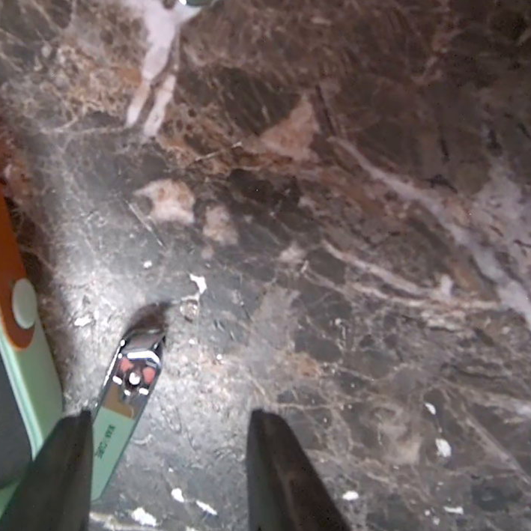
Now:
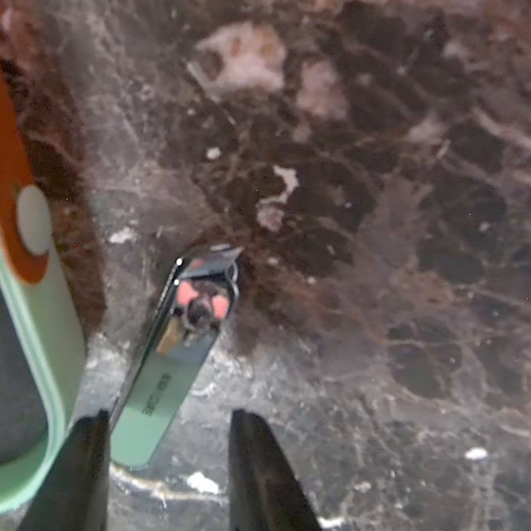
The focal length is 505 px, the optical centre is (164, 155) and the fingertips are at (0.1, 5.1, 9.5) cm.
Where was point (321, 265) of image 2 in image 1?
[226, 346]
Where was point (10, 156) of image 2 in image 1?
[8, 259]
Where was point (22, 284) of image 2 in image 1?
[15, 349]
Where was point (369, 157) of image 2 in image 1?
[254, 270]
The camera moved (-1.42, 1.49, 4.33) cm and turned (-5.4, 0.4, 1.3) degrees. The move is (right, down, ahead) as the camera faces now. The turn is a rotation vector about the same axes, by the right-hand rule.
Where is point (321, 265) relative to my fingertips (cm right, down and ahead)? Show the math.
In image 1: (226, 346)
Lens distortion: small
With the camera's turn undone = (226, 346) rotated by (5.4, -0.4, -1.3) degrees = (224, 292)
Parallax in x = 224 - 321 = -97 px
Pixels from centre = 224 - 164 = 60 px
Depth = (focal length * move right - pixels from centre * move ahead) / parallax = (505 * (-1.42) - 60 * 4.33) / (-97) = (-717.1 - 259.8) / (-97) = -976.9 / (-97) = 10.1 cm
Right of the camera = (x - centre x) * depth / focal length = (321 - 164) * 10.1 / 505 = 3.1 cm
Down from the camera = (y - centre y) * depth / focal length = (265 - 155) * 10.1 / 505 = 2.2 cm
Offset = (right, down, depth) - fingertips = (3.1, 2.2, 10.1) - (0.1, 5.1, 9.5) = (3.0, -2.9, 0.6) cm
Between the fingers? no
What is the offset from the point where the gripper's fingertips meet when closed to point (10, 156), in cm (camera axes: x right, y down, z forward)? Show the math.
In image 1: (8, 259)
Lens distortion: small, but non-square pixels can throw off triangulation
Estimated depth ≈ 8.6 cm
Right of the camera = (x - centre x) * depth / focal length = (10 - 164) * 8.6 / 505 = -2.6 cm
Down from the camera = (y - centre y) * depth / focal length = (156 - 155) * 8.6 / 505 = 0.0 cm
Offset = (right, down, depth) - fingertips = (-2.6, 0.0, 8.6) - (0.1, 5.1, 9.5) = (-2.7, -5.1, -0.9) cm
Between the fingers? no
